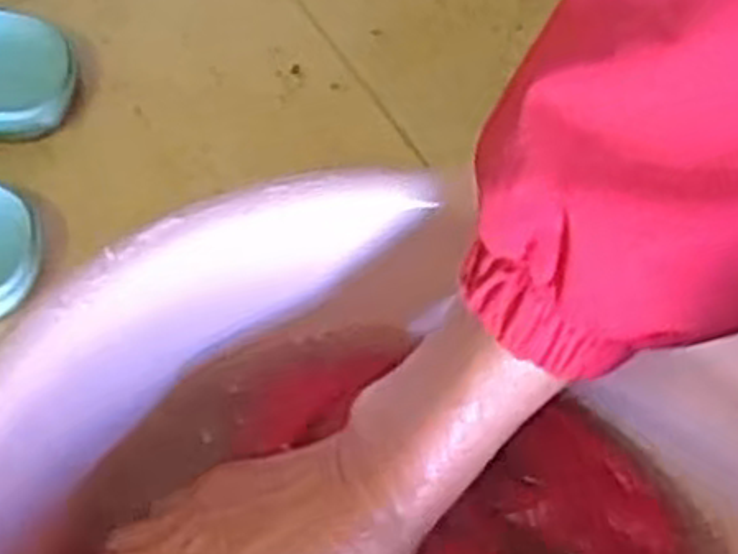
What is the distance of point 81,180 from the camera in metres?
0.596

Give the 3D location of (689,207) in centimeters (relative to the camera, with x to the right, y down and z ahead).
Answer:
(8.8, -1.9, 34.2)

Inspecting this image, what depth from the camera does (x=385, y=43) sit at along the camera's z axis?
0.653m

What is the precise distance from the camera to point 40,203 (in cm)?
59.1

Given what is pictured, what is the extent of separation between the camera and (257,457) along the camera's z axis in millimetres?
476

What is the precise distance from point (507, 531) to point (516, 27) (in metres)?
0.299

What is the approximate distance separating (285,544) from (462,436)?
0.242 feet

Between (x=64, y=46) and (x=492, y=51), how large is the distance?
230 mm

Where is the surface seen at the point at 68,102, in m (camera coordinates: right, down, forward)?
(-0.157, -0.091, 0.602)

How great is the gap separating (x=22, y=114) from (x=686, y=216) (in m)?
0.365

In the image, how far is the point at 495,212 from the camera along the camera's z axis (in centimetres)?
37.7

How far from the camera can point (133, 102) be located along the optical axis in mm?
618

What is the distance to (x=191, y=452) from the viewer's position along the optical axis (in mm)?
486

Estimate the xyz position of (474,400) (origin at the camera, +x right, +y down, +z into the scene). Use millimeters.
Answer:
(34, 41, 405)

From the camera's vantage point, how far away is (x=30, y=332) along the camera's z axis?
40.7 cm

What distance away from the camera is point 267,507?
1.405 feet
